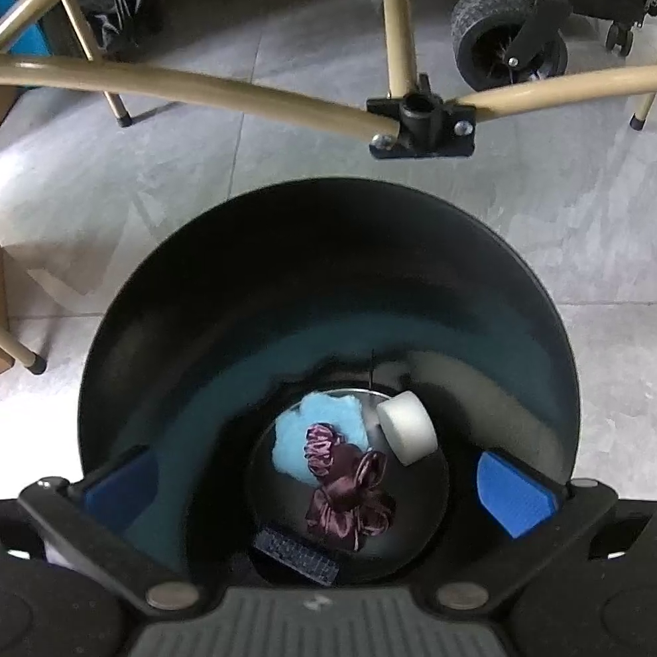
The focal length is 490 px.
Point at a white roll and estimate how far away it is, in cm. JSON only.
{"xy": [408, 427], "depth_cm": 40.0}
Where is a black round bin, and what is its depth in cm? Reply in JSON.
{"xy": [213, 281], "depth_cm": 26.5}
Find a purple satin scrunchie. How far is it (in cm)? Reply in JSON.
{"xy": [349, 494], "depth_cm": 33.7}
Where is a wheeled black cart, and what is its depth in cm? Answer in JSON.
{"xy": [511, 36], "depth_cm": 55.7}
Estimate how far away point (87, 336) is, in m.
0.536
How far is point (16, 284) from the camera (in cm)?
58.4
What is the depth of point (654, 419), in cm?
43.2
